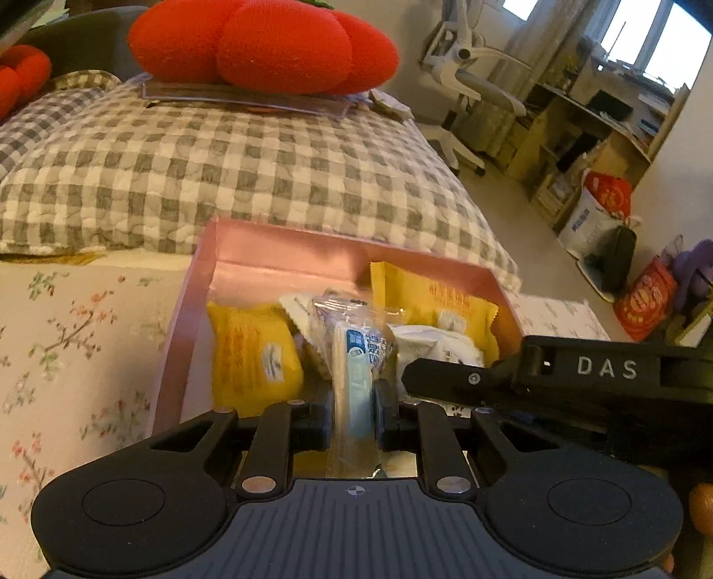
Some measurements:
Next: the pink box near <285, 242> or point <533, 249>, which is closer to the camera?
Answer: the pink box near <285, 242>
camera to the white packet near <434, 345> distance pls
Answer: approx. 15.9 centimetres
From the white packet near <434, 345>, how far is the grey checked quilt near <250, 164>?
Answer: approx. 20.3 centimetres
